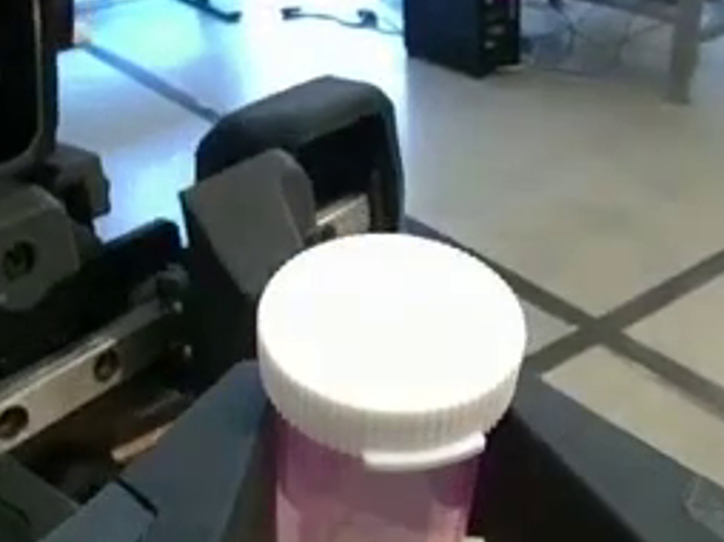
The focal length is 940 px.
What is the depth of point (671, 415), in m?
1.924
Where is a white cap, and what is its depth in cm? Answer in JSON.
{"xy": [391, 332], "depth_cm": 8.9}
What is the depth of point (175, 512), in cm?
7.1
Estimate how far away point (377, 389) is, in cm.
8.3
